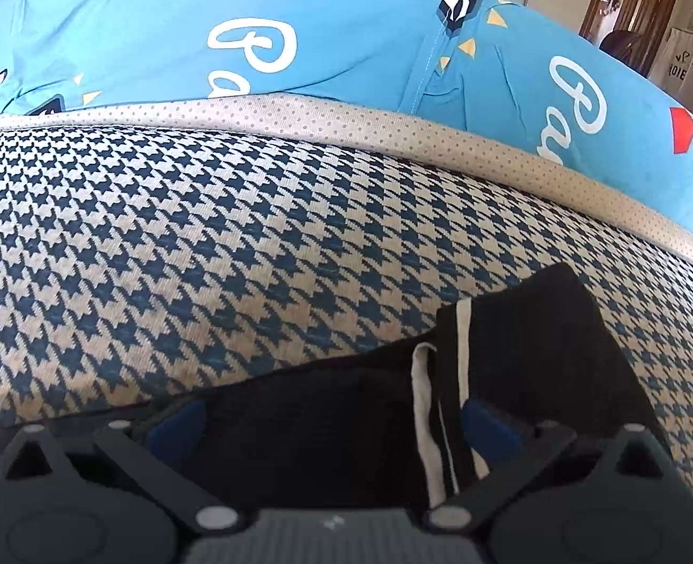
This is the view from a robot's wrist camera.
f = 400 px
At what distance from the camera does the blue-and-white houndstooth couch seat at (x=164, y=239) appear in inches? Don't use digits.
nine inches
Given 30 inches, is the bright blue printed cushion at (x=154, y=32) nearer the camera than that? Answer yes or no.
yes
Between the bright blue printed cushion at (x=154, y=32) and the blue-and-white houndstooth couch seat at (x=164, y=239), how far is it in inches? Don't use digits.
nine inches
